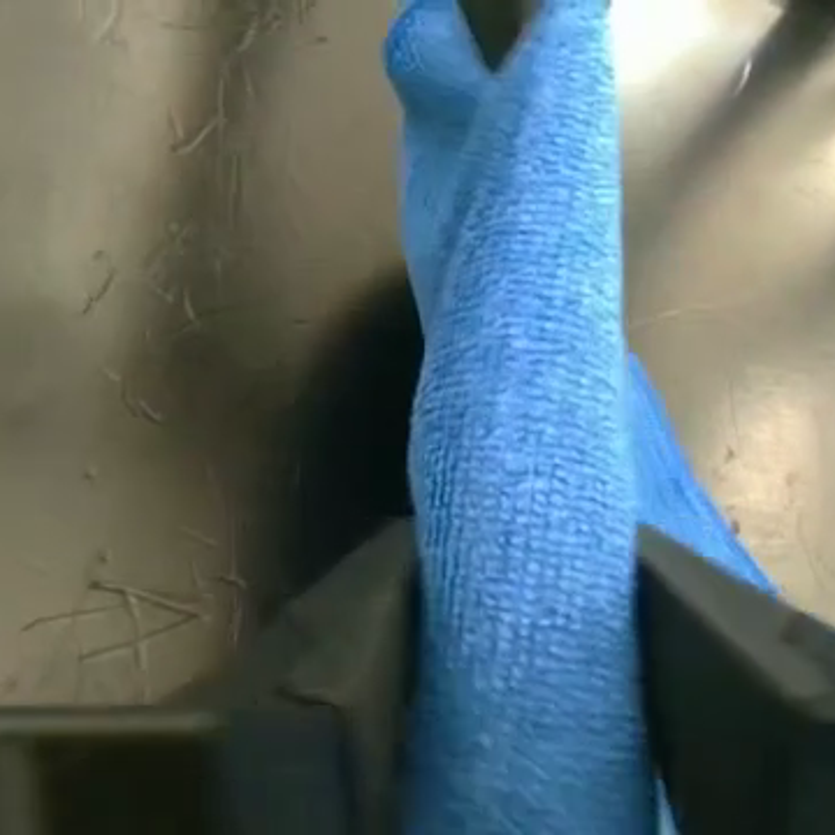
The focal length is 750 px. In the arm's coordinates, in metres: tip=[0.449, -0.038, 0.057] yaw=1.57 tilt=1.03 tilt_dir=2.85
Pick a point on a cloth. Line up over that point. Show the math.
Cloth: at (511, 465)
Going straight down, the gripper lands at: (518, 556)
Error right in the picture ≈ -0.014 m
Error up in the picture ≈ -0.001 m
Picture right, in the arm's axes = (cos(yaw), sin(yaw)) = (cos(1.57), sin(1.57)) = (0.001, 1.000)
Picture up, in the arm's axes = (-sin(yaw), cos(yaw)) = (-1.000, 0.001)
Move = error right * picture right + error up * picture up = -0.014 * (0.001, 1.000) + (-0.001) * (-1.000, 0.001) = (0.001, -0.014) m
Target = tip + move = (0.449, -0.038) + (0.001, -0.014) = (0.450, -0.052) m
Length of the move = sqrt(0.001^2 + (-0.014)^2) = 0.014 m
Already lined up (within 0.02 m)? 0.014 < 0.02, so yes
